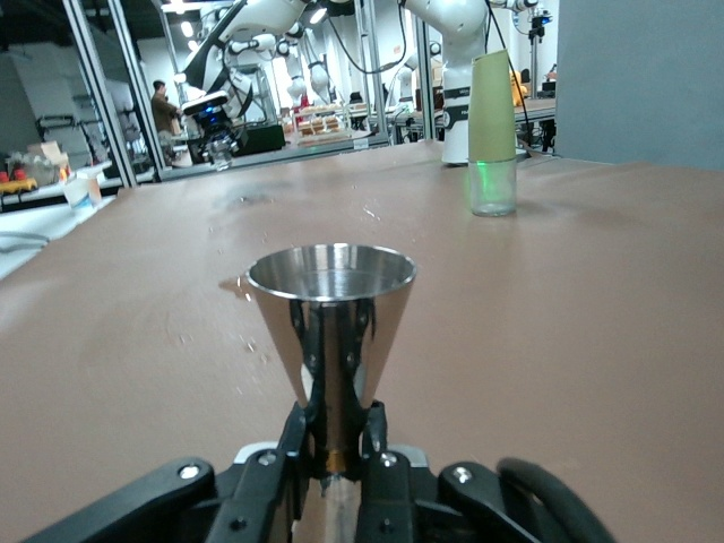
Question: Distance between the jigger seen at 330,311 and the spot at 445,192 please
Answer: 81.1 centimetres

Question: I want to know how far the jigger seen at 330,311 is from the camera.
Answer: 10.4 centimetres

Question: The spot at 514,276 and the spot at 171,454: which one is nearer to the camera?
Answer: the spot at 171,454

Question: Looking at this photo, what's the depth of the spot at 536,261?
Answer: 49.7 centimetres

Question: What's the depth of the spot at 334,294 in this frame?
Answer: 13.9 centimetres

Question: Does the spot at 510,198 or the spot at 470,511 sit farther from the camera?
Answer: the spot at 510,198

Question: What's the camera's distance to the spot at 445,192?
Answer: 87.8 centimetres

